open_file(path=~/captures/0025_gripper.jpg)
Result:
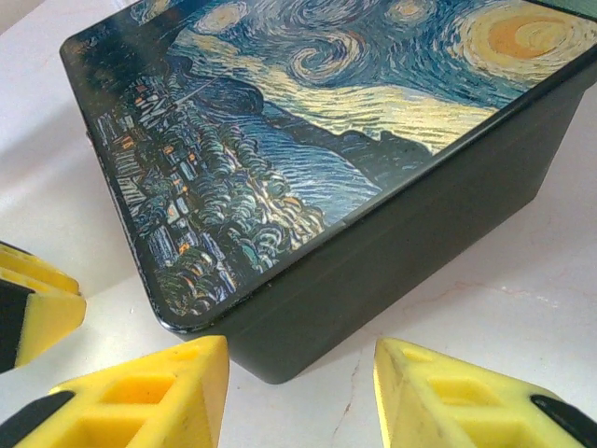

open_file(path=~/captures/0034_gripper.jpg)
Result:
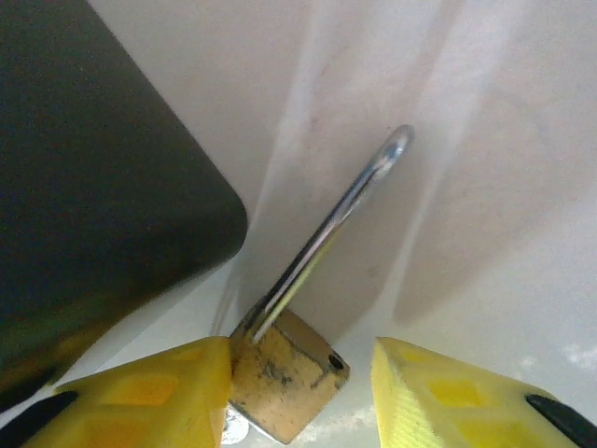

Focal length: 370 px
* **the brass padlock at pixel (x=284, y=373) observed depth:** 9.0 cm
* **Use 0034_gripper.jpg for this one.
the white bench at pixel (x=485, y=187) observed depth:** 8.5 cm
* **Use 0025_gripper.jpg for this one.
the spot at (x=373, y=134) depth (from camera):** 12.3 cm
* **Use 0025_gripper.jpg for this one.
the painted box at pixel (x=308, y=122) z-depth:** 13.5 cm
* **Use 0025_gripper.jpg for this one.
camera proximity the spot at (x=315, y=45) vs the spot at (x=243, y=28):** The spot at (x=315, y=45)
